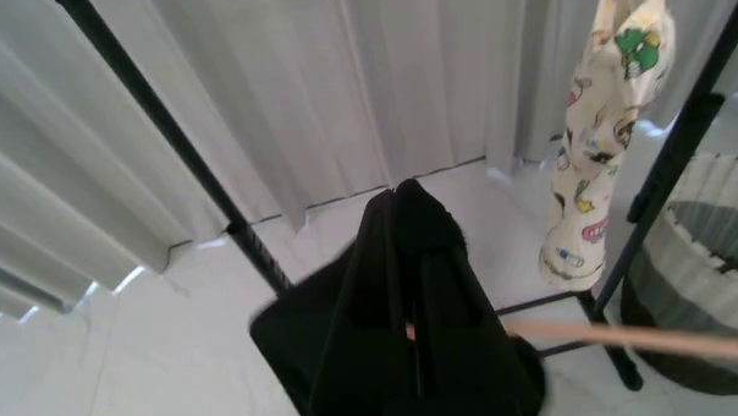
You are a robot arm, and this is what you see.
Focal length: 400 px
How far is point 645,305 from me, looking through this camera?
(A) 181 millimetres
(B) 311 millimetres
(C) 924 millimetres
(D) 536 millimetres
C
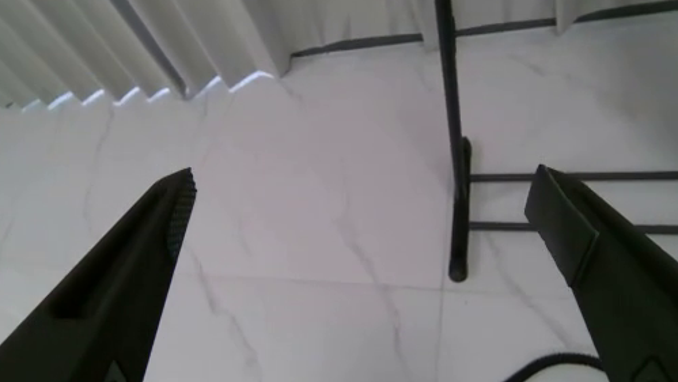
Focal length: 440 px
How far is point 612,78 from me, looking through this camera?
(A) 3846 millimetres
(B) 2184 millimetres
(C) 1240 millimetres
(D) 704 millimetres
C
